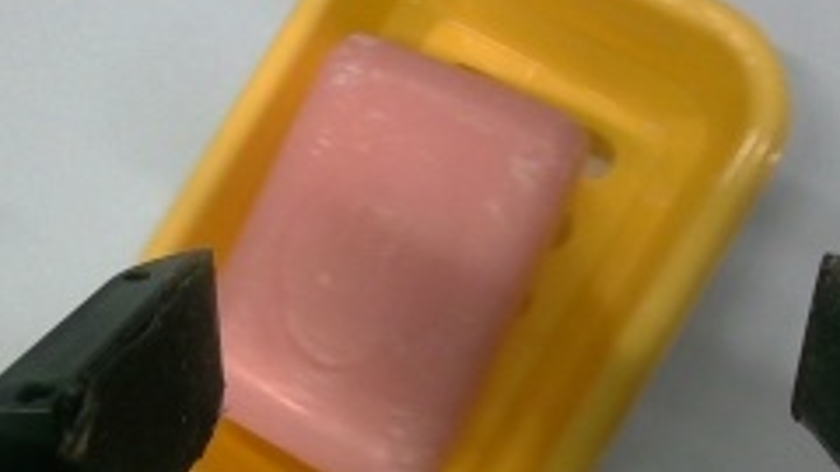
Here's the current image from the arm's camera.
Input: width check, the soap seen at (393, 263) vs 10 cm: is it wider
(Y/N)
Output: N
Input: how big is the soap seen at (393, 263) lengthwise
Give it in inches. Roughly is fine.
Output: around 3 in
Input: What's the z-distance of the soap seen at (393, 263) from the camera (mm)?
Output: around 133 mm
